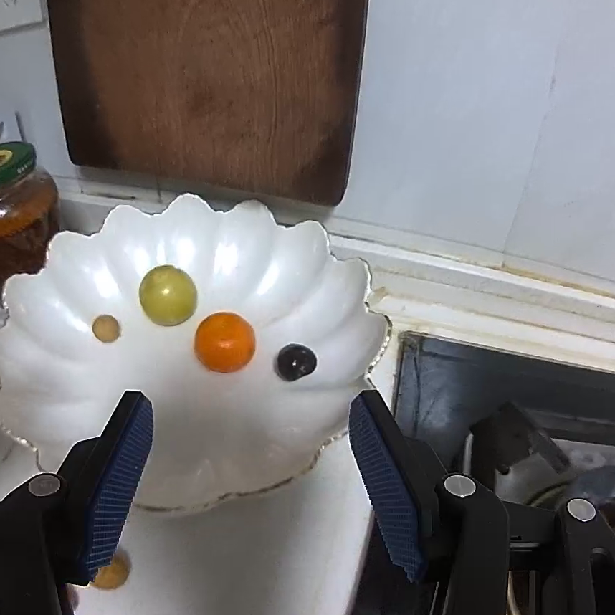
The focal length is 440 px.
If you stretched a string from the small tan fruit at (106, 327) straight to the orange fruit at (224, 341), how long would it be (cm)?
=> 11.2 cm
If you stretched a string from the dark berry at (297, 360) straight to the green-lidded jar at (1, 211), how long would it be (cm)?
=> 25.9 cm
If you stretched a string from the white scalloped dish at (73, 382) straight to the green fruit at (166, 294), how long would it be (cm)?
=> 10.1 cm
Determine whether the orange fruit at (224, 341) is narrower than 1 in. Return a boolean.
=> False
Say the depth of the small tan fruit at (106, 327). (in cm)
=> 35.7 cm
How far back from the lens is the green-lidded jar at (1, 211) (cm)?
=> 31.4 cm
